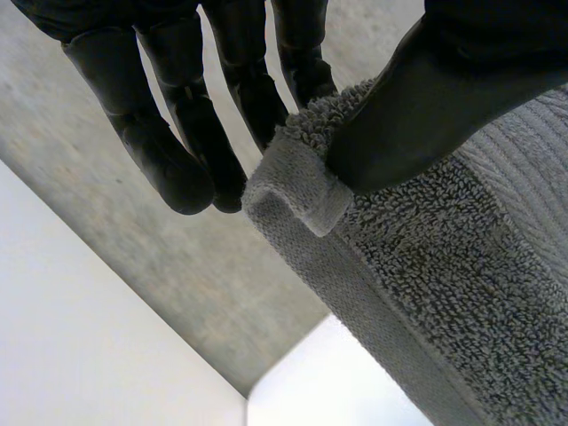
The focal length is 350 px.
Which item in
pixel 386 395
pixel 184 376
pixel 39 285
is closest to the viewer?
pixel 386 395

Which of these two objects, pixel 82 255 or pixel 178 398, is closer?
pixel 178 398

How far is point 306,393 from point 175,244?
0.355 metres

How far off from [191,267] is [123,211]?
0.165 meters

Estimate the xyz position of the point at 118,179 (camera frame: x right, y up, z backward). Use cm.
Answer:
(-31.2, 6.8, -65.0)

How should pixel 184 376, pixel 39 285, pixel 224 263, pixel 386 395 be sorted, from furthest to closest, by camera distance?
pixel 224 263, pixel 184 376, pixel 39 285, pixel 386 395

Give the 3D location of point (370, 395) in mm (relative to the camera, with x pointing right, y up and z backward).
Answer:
(105, -220, -424)

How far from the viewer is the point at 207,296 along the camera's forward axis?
68.4cm

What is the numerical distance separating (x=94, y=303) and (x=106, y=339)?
7.0cm

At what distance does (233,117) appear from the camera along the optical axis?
0.657m

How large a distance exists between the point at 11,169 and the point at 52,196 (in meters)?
0.087

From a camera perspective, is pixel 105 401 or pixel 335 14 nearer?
pixel 105 401

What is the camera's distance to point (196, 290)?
681 mm

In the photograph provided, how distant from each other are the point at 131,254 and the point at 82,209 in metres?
0.122

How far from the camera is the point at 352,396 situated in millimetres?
447

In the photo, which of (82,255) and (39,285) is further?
(82,255)

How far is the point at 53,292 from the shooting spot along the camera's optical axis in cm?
49.5

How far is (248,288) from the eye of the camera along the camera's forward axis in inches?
27.09

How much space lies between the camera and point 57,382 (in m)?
0.396

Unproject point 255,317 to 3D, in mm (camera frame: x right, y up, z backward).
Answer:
(-59, -202, -694)

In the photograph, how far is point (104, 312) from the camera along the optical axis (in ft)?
1.794

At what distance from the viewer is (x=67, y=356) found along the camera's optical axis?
432 millimetres

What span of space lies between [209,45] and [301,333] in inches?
22.90
